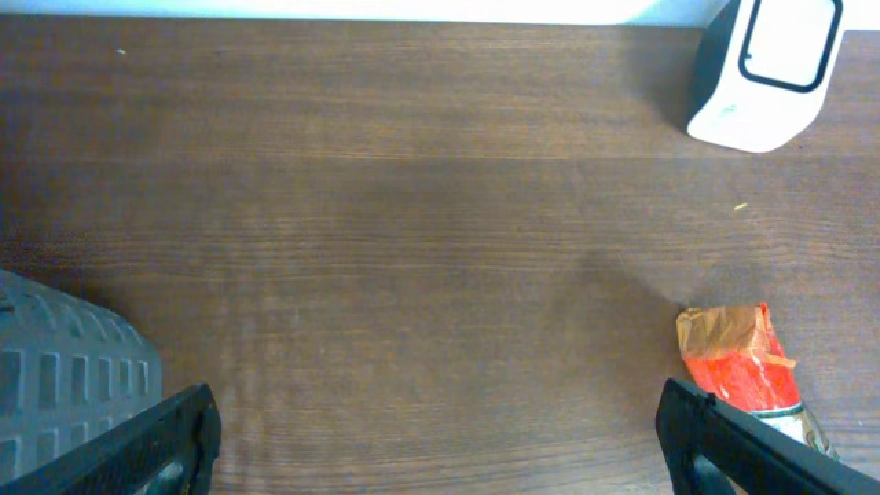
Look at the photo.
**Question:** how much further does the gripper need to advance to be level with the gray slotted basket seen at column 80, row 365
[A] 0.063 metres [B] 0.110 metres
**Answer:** [B] 0.110 metres

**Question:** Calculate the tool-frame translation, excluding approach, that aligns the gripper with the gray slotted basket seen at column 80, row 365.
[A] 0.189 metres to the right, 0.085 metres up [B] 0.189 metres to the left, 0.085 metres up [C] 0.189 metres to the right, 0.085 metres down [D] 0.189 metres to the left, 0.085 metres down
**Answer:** [D] 0.189 metres to the left, 0.085 metres down

